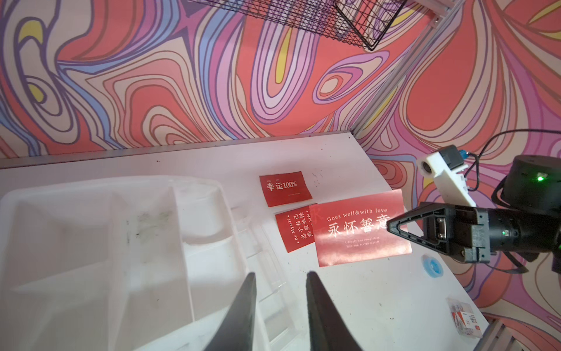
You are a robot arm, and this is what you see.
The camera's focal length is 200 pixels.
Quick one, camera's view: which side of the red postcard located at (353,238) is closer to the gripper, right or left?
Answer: Left
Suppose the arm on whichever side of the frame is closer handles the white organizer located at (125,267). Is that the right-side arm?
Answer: No
